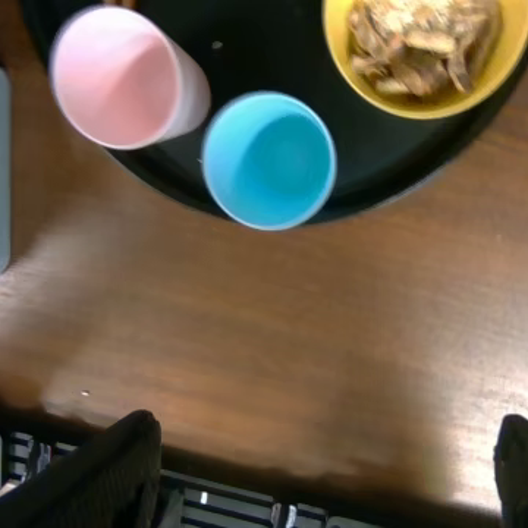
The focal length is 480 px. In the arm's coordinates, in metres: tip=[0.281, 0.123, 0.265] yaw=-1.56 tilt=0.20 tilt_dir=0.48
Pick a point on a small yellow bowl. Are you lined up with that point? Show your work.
Small yellow bowl: pixel (453, 103)
Spot straight below the gripper: (361, 220)
Error right in the image ≈ 0.057 m
Error up in the image ≈ 0.081 m
Image right, in the arm's axes = (cos(yaw), sin(yaw)) = (cos(-1.56), sin(-1.56)) = (0.011, -1.000)
Image up, in the arm's axes = (-sin(yaw), cos(yaw)) = (1.000, 0.011)
Move = error right × image right + error up × image up = 0.057 × (0.011, -1.000) + 0.081 × (1.000, 0.011) = (0.082, -0.056) m
Target = tip + move = (0.281, 0.123) + (0.082, -0.056) = (0.363, 0.067) m
Distance to move = √(0.082² + (-0.056)²) = 0.099 m
Lined up (within 0.02 m)? 0.099 ≥ 0.02, so no
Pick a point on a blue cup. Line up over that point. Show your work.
Blue cup: pixel (267, 148)
Spot straight below the gripper: (361, 220)
Error right in the image ≈ -0.067 m
Error up in the image ≈ 0.054 m
Image right, in the arm's axes = (cos(yaw), sin(yaw)) = (cos(-1.56), sin(-1.56)) = (0.011, -1.000)
Image up, in the arm's axes = (-sin(yaw), cos(yaw)) = (1.000, 0.011)
Move = error right × image right + error up × image up = -0.067 × (0.011, -1.000) + 0.054 × (1.000, 0.011) = (0.053, 0.068) m
Target = tip + move = (0.281, 0.123) + (0.053, 0.068) = (0.334, 0.191) m
Distance to move = √(0.053² + 0.068²) = 0.086 m
Already lined up (within 0.02 m)? 0.086 ≥ 0.02, so no
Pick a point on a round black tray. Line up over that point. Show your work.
Round black tray: pixel (251, 41)
Spot straight below the gripper: (361, 220)
Error right in the image ≈ -0.080 m
Error up in the image ≈ 0.128 m
Image right, in the arm's axes = (cos(yaw), sin(yaw)) = (cos(-1.56), sin(-1.56)) = (0.011, -1.000)
Image up, in the arm's axes = (-sin(yaw), cos(yaw)) = (1.000, 0.011)
Move = error right × image right + error up × image up = -0.080 × (0.011, -1.000) + 0.128 × (1.000, 0.011) = (0.127, 0.081) m
Target = tip + move = (0.281, 0.123) + (0.127, 0.081) = (0.408, 0.204) m
Distance to move = √(0.127² + 0.081²) = 0.151 m
Already lined up (within 0.02 m)? 0.151 ≥ 0.02, so no
